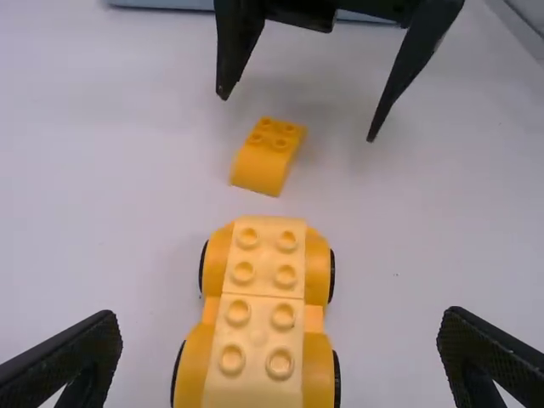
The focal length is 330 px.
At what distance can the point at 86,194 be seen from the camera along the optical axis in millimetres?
204

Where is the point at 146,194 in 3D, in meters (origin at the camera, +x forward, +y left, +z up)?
(0.206, 0.082, 0.008)

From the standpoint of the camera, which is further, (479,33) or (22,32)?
(479,33)

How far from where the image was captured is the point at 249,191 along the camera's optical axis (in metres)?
0.211

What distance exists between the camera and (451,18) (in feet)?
0.536

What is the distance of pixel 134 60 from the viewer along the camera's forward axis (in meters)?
0.308

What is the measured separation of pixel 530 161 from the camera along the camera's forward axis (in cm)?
24.4

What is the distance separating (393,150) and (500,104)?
0.432ft

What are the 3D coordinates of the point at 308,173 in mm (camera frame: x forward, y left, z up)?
(224, -20, 23)

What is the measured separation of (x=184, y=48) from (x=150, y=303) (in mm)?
265

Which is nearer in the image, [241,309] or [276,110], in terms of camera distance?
[241,309]

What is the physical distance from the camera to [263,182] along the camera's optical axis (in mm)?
205

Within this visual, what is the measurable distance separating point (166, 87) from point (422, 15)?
205 millimetres

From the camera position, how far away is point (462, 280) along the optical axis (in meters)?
0.178

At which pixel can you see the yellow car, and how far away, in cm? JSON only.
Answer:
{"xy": [262, 293], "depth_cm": 12.7}

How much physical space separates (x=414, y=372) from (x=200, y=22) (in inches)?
15.29

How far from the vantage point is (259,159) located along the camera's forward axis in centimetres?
20.3

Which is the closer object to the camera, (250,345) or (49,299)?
(250,345)
